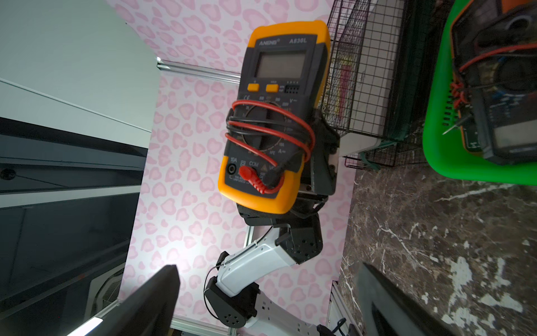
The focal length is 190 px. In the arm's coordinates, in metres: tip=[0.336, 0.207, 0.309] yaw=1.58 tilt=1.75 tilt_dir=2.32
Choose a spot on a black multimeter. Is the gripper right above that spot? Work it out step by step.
Black multimeter: pixel (288, 51)
Going straight down, the gripper lands: right of the image
Offset right in the image ≈ 0.144 m (as if seen from straight overhead; perspective puts the point's pixel left of the landing spot)
Offset up in the image ≈ -0.003 m
Image right, in the arm's axes = (cos(yaw), sin(yaw)) = (cos(1.58), sin(1.58)) = (-0.009, 1.000)
Image up, in the arm's axes = (-sin(yaw), cos(yaw)) = (-1.000, -0.009)
Move = offset right * image right + offset up * image up = 0.144 * (-0.009, 1.000) + (-0.003) * (-1.000, -0.009) = (0.002, 0.144) m
Goal = tip + move = (0.336, 0.207) + (0.002, 0.144) = (0.338, 0.351) m
Length of the move = sqrt(0.002^2 + 0.144^2) = 0.144 m
Lined up (within 0.02 m)? 0.144 >= 0.02, so no
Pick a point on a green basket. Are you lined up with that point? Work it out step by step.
Green basket: pixel (450, 160)
Going straight down, the gripper lands: right of the image
Offset right in the image ≈ 0.165 m (as if seen from straight overhead; perspective puts the point's pixel left of the landing spot)
Offset up in the image ≈ 0.111 m
Image right, in the arm's axes = (cos(yaw), sin(yaw)) = (cos(1.58), sin(1.58)) = (-0.009, 1.000)
Image up, in the arm's axes = (-sin(yaw), cos(yaw)) = (-1.000, -0.009)
Move = offset right * image right + offset up * image up = 0.165 * (-0.009, 1.000) + 0.111 * (-1.000, -0.009) = (-0.112, 0.164) m
Goal = tip + move = (0.336, 0.207) + (-0.112, 0.164) = (0.224, 0.371) m
Length of the move = sqrt((-0.112)^2 + 0.164^2) = 0.199 m
Lined up (within 0.02 m)? 0.199 >= 0.02, so no
